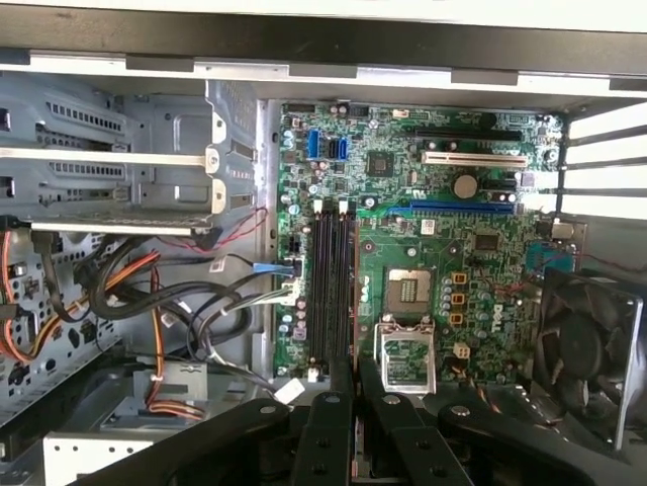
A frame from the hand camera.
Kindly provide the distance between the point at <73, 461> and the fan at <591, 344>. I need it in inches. approx. 12.5 inches
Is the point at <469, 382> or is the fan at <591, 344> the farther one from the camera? the point at <469, 382>
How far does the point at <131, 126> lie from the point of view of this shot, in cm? approx. 34.4 centimeters
